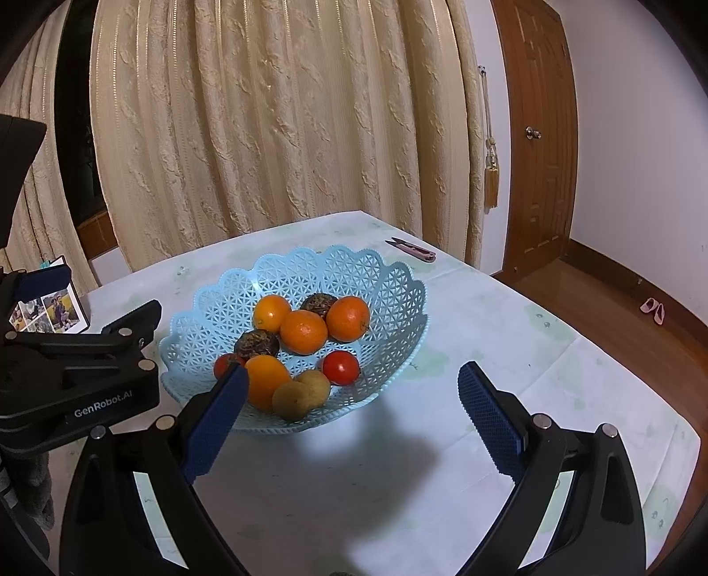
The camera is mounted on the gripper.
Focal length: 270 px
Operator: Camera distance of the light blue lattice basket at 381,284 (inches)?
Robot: 9.9 inches, roughly.
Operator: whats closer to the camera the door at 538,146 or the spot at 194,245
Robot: It looks like the spot at 194,245 is nearer.
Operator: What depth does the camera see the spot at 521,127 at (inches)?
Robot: Close to 40.2 inches.
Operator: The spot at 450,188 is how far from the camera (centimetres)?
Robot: It's roughly 81.6 centimetres from the lens.
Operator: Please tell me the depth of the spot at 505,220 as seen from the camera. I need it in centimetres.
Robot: The depth is 124.5 centimetres.
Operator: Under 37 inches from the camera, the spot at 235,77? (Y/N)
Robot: Y
